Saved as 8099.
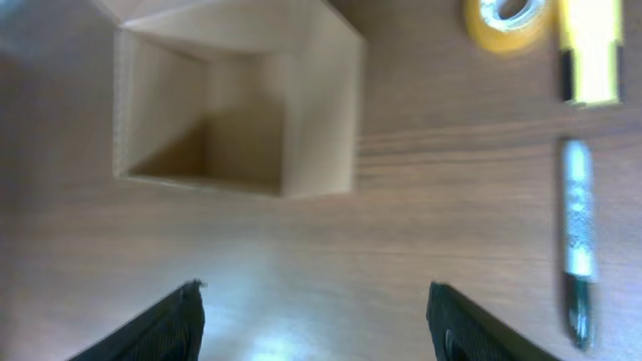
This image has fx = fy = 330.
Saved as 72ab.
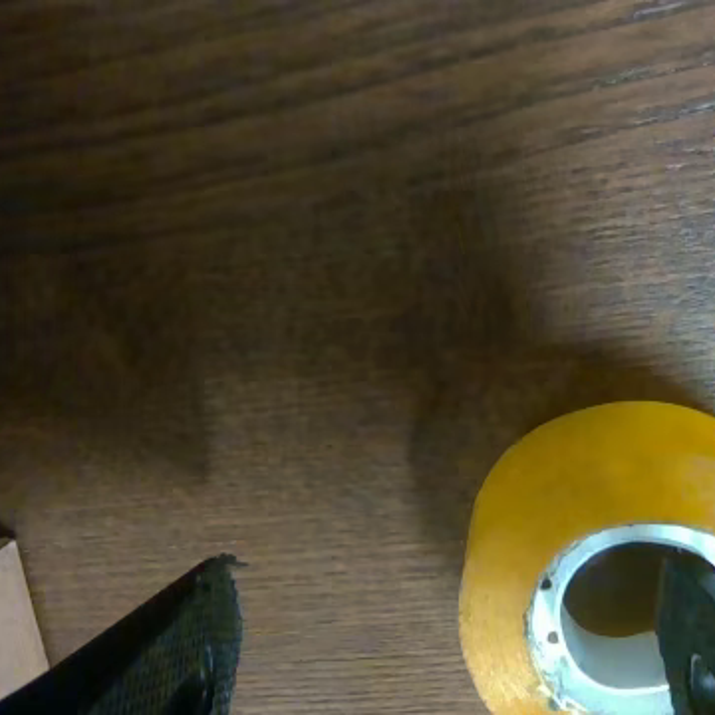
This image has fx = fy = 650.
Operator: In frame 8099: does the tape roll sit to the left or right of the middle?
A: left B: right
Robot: B
